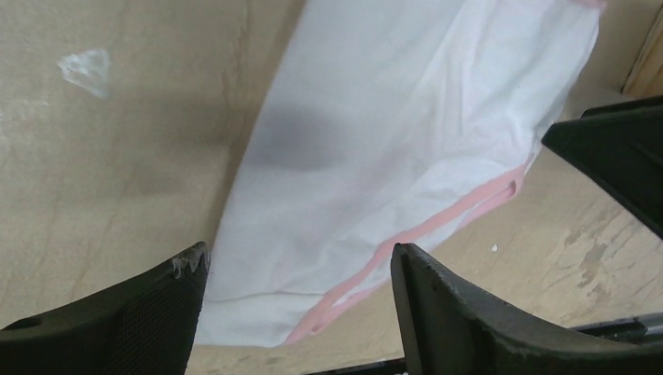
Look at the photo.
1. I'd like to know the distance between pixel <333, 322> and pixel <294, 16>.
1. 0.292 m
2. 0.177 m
2
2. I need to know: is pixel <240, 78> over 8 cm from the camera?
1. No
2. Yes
2
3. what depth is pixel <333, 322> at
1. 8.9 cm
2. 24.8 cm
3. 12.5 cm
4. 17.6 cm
2
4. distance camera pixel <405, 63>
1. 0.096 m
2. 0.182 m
2
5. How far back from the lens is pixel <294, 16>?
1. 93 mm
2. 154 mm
2
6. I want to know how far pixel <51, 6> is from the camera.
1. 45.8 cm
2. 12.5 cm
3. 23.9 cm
2
